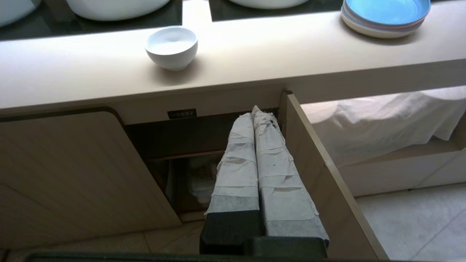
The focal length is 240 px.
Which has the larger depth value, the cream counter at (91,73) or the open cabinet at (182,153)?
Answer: open cabinet
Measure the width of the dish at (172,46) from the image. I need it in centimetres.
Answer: 11.1
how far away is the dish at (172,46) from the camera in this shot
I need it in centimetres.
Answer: 55.1
